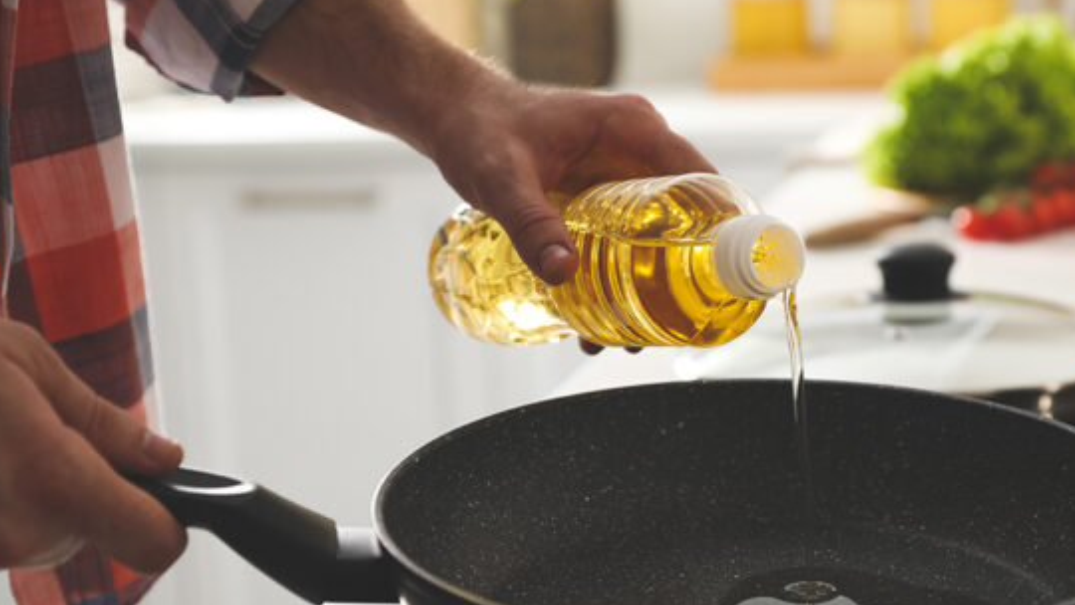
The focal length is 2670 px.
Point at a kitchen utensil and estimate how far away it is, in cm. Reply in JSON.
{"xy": [741, 556], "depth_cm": 104.6}
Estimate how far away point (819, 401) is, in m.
1.09
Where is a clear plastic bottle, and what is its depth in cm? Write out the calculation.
Pixel: (624, 269)
Edges: (432, 285), (803, 249)
Size in pixels = sqrt((803 - 432)**2 + (285 - 249)**2) = 373 px
Physical size ~ 15.3 cm
Distance = focal length * physical size / size in pixels = 2670 * 15.3 / 373 = 109.5 cm
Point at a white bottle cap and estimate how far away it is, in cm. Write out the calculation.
Pixel: (757, 255)
Edges: (713, 247), (803, 263)
Size in pixels = sqrt((803 - 713)**2 + (263 - 247)**2) = 91 px
Physical size ~ 3.4 cm
Distance = focal length * physical size / size in pixels = 2670 * 3.4 / 91 = 99.8 cm
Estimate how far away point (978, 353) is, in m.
1.27
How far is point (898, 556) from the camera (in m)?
1.04
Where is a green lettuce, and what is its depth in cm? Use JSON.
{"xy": [1002, 110], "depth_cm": 199.4}
